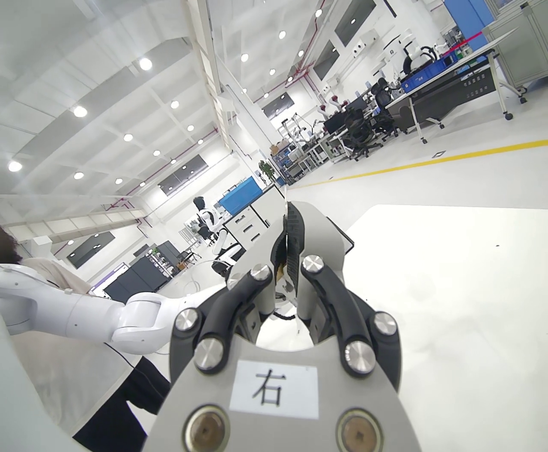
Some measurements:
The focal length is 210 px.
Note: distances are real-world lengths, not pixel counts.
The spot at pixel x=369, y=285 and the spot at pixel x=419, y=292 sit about 10.7 cm from each other.
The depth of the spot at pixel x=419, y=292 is 34.7 cm.
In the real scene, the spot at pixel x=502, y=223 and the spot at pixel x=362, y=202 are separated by 246.6 cm, point to point.
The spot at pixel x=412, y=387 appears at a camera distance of 24.6 cm.
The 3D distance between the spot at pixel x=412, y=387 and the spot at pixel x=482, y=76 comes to 303.1 cm.
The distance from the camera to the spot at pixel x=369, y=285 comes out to 44.2 cm.
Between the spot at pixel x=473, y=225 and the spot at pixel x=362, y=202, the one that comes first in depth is the spot at pixel x=473, y=225.
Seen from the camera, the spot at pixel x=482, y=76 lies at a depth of 191.2 cm.
